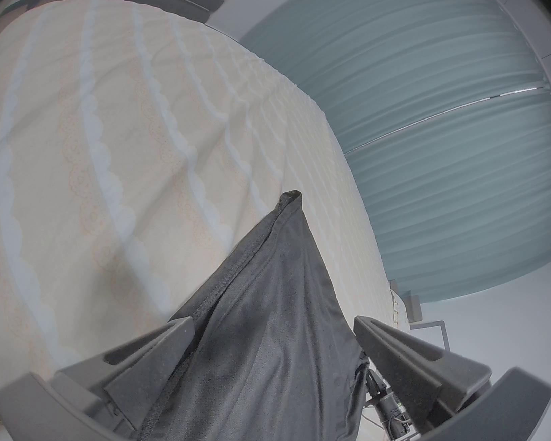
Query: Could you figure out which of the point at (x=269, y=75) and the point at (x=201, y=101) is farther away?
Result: The point at (x=269, y=75).
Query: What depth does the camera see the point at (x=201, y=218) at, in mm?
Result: Approximately 150 mm.
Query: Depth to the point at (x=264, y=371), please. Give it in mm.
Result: Approximately 138 mm.
